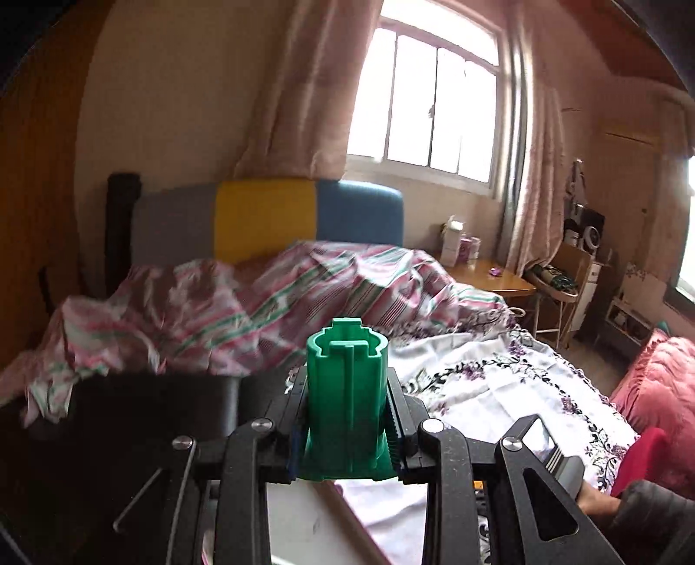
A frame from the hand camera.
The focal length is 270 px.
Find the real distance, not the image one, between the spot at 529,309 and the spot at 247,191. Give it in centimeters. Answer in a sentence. The spot at 529,309 and the spot at 247,191 sit about 188.6 cm from each other.
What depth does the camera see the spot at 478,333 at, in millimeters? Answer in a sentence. The spot at 478,333 is at a depth of 678 mm.
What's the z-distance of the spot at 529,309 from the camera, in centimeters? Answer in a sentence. Seen from the camera, the spot at 529,309 lies at a depth of 159.8 cm.
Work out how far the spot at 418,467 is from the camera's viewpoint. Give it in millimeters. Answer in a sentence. The spot at 418,467 appears at a camera distance of 65 mm.
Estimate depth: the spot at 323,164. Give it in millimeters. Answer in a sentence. Looking through the camera, the spot at 323,164 is about 923 mm away.
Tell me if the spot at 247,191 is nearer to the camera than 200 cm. yes
